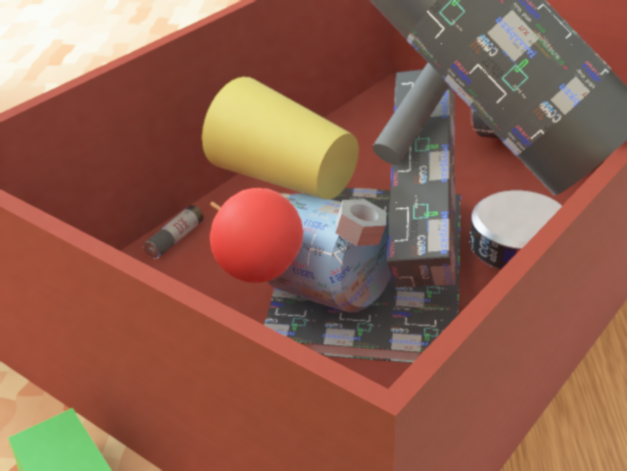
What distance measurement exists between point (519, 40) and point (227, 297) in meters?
0.312

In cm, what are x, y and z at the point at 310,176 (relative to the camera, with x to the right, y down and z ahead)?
(-0.3, -4.4, 66.3)

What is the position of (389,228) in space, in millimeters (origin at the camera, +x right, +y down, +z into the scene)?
(56, -5, 659)

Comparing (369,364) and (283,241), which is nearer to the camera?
(283,241)

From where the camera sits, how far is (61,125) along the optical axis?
0.692 meters

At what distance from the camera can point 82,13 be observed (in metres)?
1.266

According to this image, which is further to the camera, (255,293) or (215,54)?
(215,54)

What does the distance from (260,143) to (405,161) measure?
0.375 ft

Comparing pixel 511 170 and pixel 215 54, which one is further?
pixel 511 170

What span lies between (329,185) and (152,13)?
2.247 ft

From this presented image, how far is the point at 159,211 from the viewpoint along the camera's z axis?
0.819 m

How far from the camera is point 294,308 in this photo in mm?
706

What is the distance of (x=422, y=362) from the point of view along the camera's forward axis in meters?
0.433

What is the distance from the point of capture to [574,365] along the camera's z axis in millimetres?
658

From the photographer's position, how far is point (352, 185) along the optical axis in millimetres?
872

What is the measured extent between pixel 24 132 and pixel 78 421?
225 millimetres

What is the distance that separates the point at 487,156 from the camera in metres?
0.910
